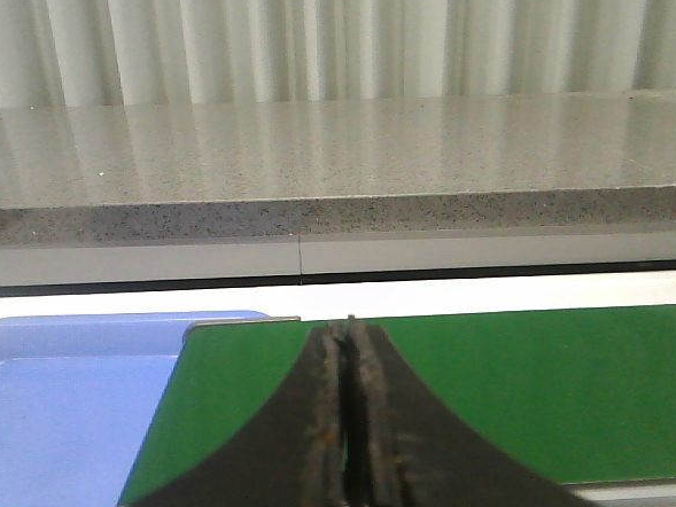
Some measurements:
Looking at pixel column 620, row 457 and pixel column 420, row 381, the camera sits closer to pixel column 420, row 381.
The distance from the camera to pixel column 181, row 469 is twenty-seven centimetres.
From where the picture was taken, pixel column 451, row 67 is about one hundred five centimetres away.
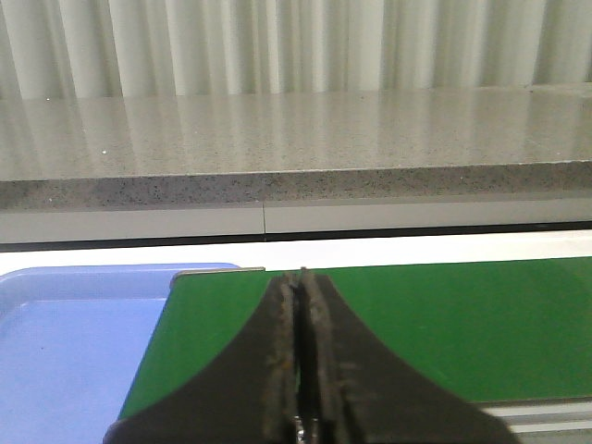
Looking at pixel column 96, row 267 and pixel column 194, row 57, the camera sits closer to pixel column 96, row 267.
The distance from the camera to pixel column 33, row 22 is ninety-eight centimetres.
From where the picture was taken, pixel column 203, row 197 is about fifty-five centimetres away.
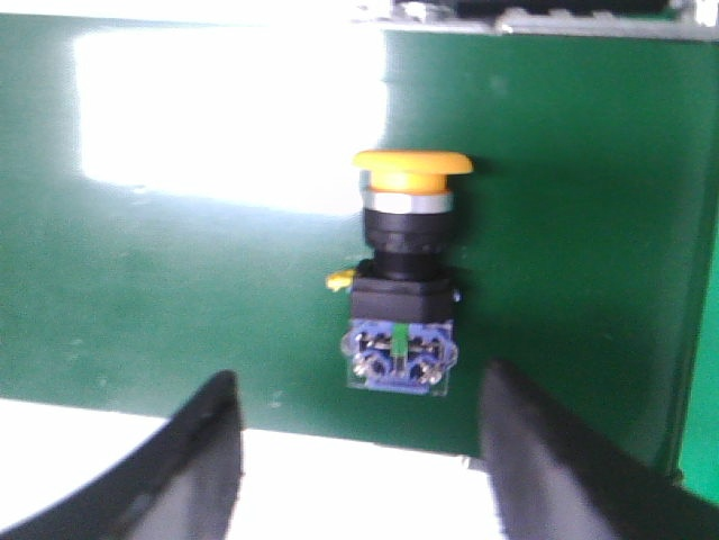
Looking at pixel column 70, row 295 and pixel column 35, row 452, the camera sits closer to pixel column 70, row 295.
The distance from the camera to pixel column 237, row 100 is twenty centimetres.
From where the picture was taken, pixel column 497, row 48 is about eighteen centimetres away.
